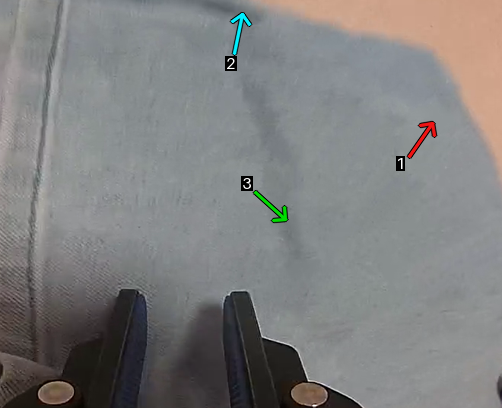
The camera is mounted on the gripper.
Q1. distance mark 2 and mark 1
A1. Looks like 10.2 cm.

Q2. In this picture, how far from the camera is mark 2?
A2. I'd say 18.2 cm.

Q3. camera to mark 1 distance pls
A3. It's about 21.1 cm away.

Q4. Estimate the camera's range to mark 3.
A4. That's 15.2 cm.

